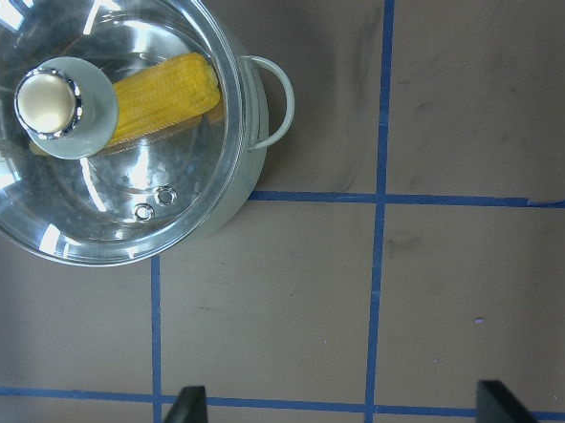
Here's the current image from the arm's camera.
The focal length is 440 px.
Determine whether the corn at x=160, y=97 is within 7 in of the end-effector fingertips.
Nope.
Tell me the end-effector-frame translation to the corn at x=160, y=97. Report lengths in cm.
13.5 to the left / 14.9 up / 22.7 forward
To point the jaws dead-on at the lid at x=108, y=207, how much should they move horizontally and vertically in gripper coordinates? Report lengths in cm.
19.8 to the left / 5.5 up
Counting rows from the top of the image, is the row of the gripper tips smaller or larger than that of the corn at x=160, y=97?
Larger.
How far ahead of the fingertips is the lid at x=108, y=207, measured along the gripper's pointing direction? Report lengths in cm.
26.3
